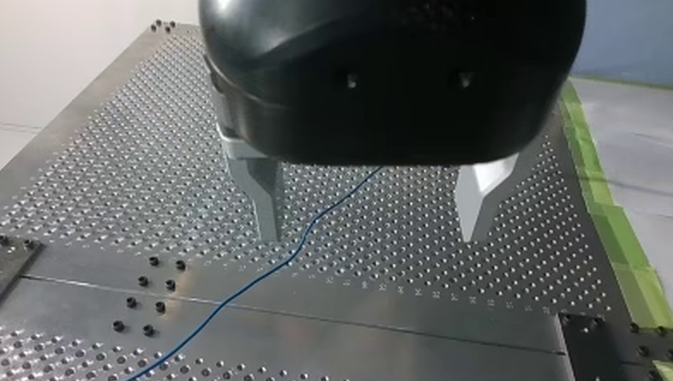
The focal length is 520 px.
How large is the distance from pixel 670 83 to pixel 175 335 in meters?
1.114

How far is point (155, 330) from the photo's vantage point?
0.510 m

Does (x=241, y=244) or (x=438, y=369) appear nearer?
(x=438, y=369)

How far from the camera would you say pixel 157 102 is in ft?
2.817

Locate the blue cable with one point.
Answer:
[256, 280]

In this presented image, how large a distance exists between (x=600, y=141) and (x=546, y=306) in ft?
1.352

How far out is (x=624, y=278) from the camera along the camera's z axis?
24.35 inches

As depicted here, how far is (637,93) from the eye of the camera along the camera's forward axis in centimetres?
102.2

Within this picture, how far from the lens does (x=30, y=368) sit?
46.7 centimetres

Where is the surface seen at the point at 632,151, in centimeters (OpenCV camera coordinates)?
(47.8, -6.2, 85.3)

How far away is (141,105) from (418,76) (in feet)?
2.743

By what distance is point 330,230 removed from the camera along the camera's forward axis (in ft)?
2.115

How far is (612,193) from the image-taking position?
757 millimetres

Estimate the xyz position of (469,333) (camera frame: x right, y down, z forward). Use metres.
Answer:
(0.138, 0.148, 0.537)

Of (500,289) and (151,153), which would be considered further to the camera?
(151,153)

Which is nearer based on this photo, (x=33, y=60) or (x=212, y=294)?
(x=212, y=294)

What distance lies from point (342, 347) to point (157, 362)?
0.577ft

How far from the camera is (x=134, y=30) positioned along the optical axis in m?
1.626
